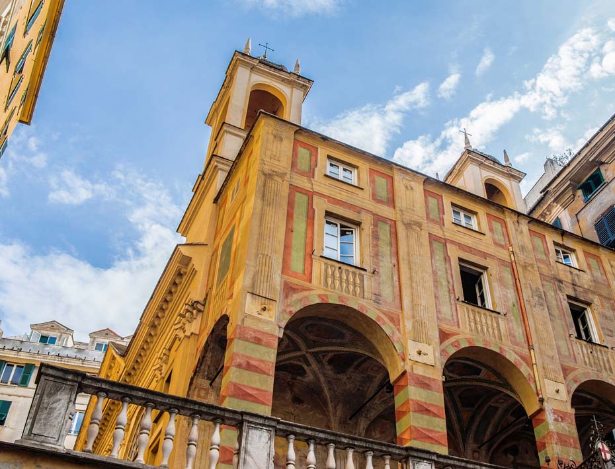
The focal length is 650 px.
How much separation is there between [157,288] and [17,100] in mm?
7389

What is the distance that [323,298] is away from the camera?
14.8 metres

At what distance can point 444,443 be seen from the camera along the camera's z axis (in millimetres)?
13766

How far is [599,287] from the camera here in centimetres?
2009

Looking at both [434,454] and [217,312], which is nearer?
[434,454]

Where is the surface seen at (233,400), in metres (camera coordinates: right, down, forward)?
(-1.40, 3.14, 12.35)

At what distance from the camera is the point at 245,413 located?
1058 cm

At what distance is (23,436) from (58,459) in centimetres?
58

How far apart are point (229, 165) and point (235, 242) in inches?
213

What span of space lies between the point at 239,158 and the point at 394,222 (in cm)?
472

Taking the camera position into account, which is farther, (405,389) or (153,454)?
(153,454)

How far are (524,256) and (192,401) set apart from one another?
12.0 m

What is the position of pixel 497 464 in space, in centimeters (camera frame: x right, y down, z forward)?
(588, 711, 2023)

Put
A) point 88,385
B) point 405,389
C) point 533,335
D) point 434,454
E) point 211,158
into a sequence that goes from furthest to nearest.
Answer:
point 211,158 > point 533,335 > point 405,389 > point 434,454 > point 88,385

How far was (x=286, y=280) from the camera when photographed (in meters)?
14.7

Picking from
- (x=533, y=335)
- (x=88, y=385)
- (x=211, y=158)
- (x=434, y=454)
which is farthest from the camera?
(x=211, y=158)

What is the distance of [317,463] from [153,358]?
6.38 m

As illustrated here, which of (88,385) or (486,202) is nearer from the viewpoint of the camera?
(88,385)

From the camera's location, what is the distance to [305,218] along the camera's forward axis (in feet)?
52.9

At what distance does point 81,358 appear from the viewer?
1681 inches

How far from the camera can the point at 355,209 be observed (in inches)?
675

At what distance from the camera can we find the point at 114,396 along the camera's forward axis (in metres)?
9.88

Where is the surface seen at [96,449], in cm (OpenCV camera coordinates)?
(-846, 865, 2628)
